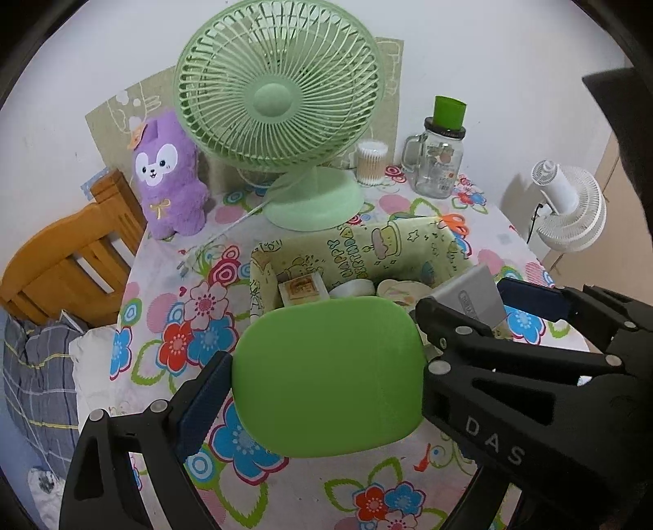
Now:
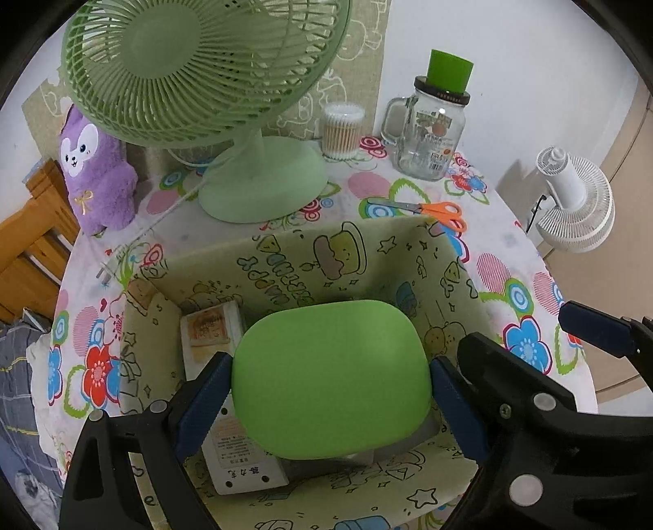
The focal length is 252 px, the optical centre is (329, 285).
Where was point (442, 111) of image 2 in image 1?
[445, 144]
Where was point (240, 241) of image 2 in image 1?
[330, 230]
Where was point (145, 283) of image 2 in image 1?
[262, 255]
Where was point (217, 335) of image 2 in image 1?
[310, 291]
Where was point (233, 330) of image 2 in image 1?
[320, 288]
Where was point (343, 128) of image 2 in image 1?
[373, 160]
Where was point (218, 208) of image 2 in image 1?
[283, 220]
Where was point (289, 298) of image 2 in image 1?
[352, 272]
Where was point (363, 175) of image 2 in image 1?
[390, 196]
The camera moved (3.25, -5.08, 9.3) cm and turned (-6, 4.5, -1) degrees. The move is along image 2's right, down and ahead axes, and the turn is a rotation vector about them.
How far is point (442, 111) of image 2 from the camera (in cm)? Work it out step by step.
In image 1: (445, 144)
Lens distortion: too large to triangulate
Depth ≈ 22.1 cm
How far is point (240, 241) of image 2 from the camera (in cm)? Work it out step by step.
In image 1: (330, 230)
Lens distortion: small
Without the rotation = (330, 230) rotated by (6, -4.5, 1) degrees = (311, 201)
Parallax in x = 311 - 240 = 71 px
Pixels from centre = 311 - 329 = -18 px
Depth = (focal length * move right - pixels from centre * move ahead) / parallax = (252 * 3.25 - (-18) * 9.3) / 71 = (819 - (-167.4)) / 71 = 986.4 / 71 = 13.9 cm
